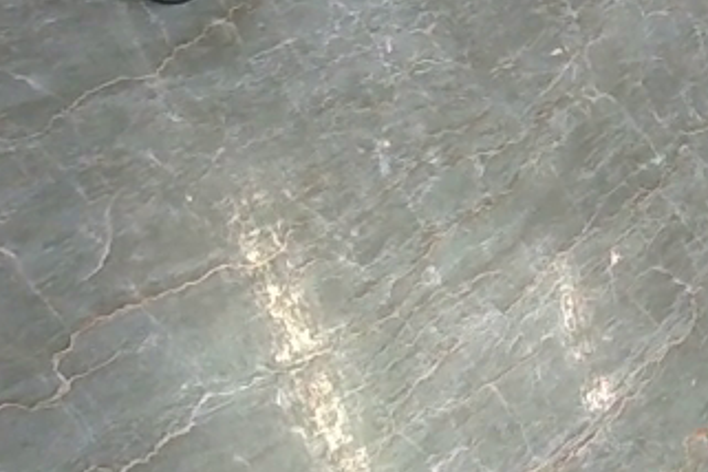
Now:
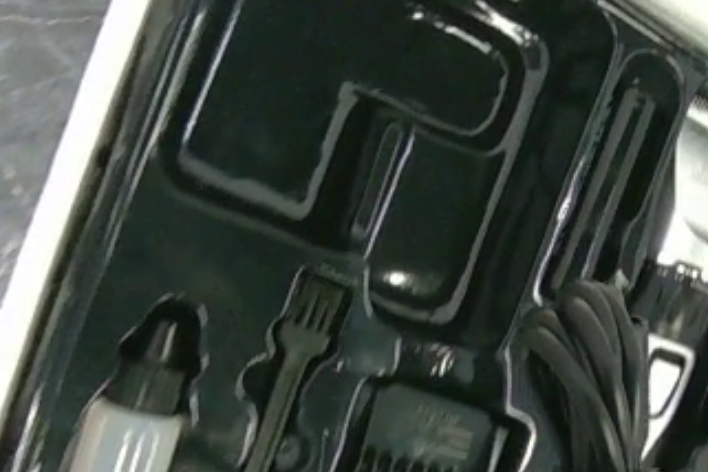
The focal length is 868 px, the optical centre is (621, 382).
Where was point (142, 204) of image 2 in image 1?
out of view
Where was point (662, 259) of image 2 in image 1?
out of view
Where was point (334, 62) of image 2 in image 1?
out of view
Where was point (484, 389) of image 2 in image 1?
out of view
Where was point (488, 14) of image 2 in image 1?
out of view
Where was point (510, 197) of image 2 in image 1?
out of view
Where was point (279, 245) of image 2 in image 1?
out of view
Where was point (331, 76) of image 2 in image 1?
out of view
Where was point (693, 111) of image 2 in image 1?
out of view
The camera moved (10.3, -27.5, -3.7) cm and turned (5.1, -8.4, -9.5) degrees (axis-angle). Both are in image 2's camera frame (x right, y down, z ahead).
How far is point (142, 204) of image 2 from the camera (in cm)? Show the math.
Match in image 1: out of view, so can't triangulate
Depth by eye ≈ 19.7 cm
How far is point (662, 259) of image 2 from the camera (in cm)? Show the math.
Match in image 1: out of view, so can't triangulate
Depth by eye ≈ 27.6 cm
